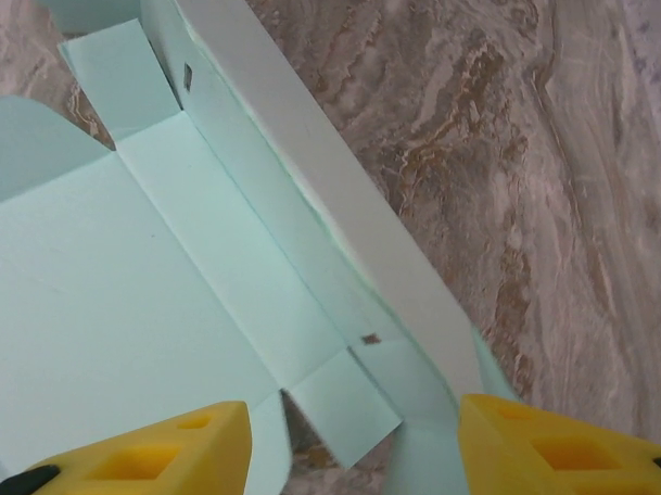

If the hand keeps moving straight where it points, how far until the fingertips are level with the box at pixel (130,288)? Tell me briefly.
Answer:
Roughly 0.101 m.
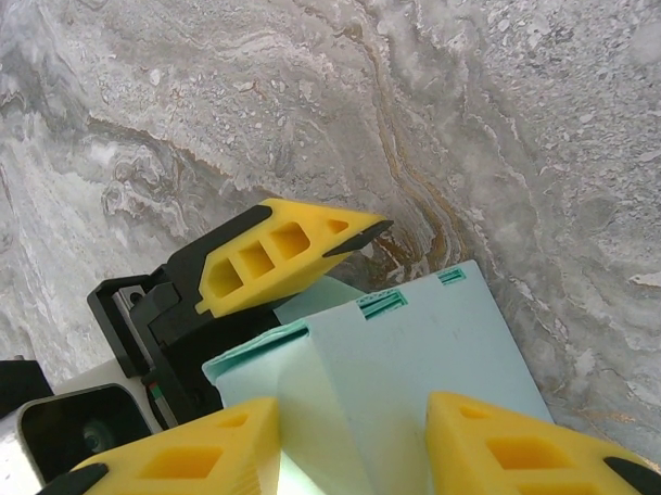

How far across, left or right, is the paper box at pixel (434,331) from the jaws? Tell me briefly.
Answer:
Just about 0.024 m right.
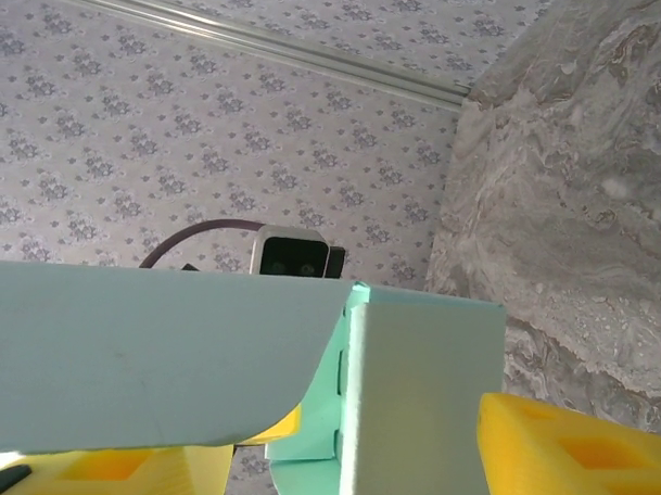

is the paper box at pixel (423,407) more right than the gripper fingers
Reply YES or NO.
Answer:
YES.
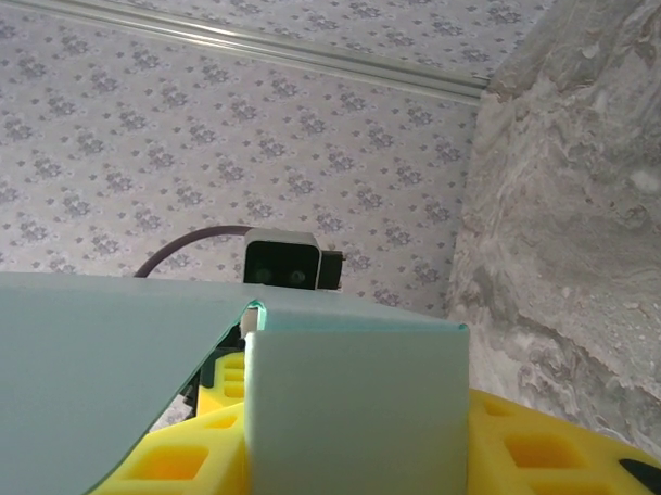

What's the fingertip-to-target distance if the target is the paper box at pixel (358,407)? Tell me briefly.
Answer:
Something like 0.025 m.
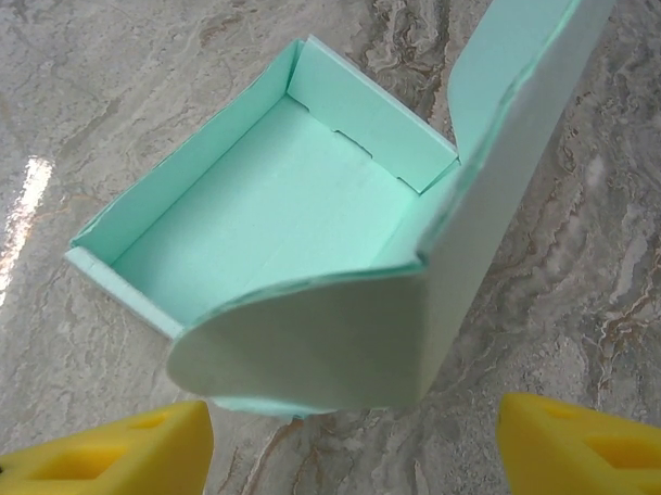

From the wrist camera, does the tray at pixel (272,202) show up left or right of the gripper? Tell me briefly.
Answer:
Left, judging by the image.
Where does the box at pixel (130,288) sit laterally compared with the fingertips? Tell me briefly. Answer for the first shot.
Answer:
Roughly 0.102 m left.
